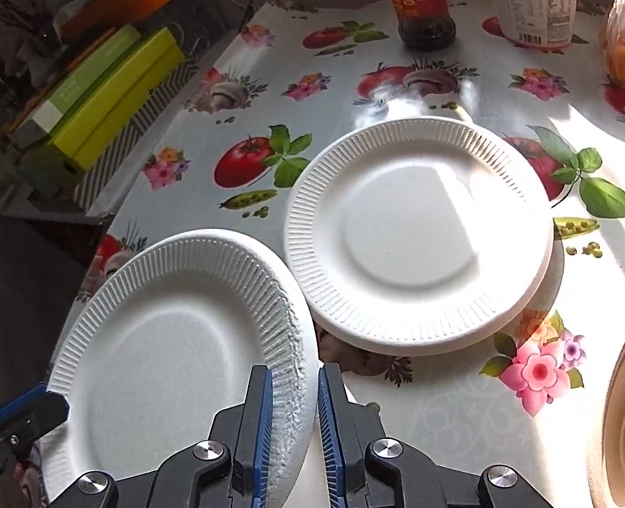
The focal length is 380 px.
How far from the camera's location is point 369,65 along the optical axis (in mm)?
377

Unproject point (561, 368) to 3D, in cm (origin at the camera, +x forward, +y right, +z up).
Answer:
(15.9, 13.2, -5.7)

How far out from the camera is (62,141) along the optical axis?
0.406 m

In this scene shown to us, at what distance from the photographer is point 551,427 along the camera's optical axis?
146 millimetres

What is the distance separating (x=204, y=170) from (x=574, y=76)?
388mm

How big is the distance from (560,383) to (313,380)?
0.137m

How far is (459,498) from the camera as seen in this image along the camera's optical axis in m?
0.064

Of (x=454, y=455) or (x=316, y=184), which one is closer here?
(x=454, y=455)

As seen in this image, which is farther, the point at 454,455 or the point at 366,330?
the point at 366,330

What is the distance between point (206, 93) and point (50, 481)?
17.32 inches

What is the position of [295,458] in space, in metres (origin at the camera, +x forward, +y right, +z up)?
(0.106, -0.005, -0.065)

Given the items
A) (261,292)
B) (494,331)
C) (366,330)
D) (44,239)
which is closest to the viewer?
(261,292)

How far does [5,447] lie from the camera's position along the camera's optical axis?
0.387ft

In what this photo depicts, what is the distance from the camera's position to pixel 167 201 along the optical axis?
371 mm

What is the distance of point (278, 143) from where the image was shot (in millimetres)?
349

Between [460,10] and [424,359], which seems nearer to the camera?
[424,359]

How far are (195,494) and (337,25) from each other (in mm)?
567

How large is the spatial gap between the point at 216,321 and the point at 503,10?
0.405m

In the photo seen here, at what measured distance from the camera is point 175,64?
546 millimetres

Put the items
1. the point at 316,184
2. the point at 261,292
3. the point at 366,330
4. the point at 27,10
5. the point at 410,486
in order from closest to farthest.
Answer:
the point at 410,486 → the point at 261,292 → the point at 366,330 → the point at 316,184 → the point at 27,10

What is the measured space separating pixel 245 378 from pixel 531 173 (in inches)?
8.28

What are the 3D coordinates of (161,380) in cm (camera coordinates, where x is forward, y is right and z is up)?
(15.8, -7.0, -5.8)

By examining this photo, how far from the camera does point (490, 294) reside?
0.191 meters
